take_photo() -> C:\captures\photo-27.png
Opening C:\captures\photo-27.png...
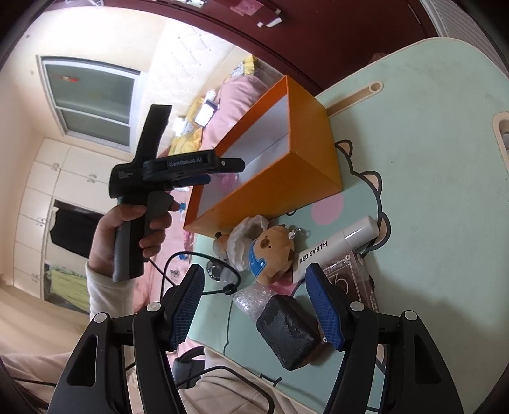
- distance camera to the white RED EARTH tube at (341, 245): 5.0 inches
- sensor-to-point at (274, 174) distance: 5.9 inches
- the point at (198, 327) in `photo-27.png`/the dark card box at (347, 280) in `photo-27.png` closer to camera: the dark card box at (347, 280) in `photo-27.png`
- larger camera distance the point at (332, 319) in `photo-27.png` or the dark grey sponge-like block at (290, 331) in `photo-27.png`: the dark grey sponge-like block at (290, 331) in `photo-27.png`
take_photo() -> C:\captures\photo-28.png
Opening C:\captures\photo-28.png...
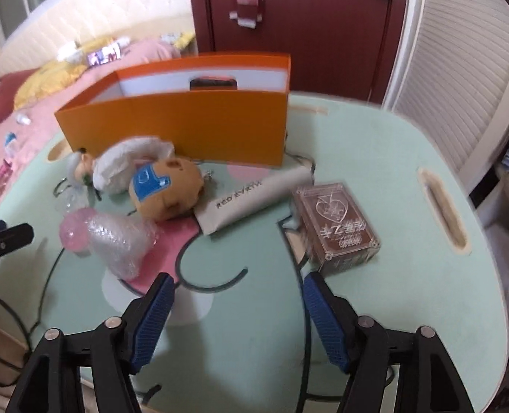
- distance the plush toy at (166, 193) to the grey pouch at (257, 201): 2.3 inches
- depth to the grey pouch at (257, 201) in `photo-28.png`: 5.9 inches
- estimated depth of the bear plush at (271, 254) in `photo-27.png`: 6.6 inches
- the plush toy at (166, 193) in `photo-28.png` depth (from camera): 5.2 inches
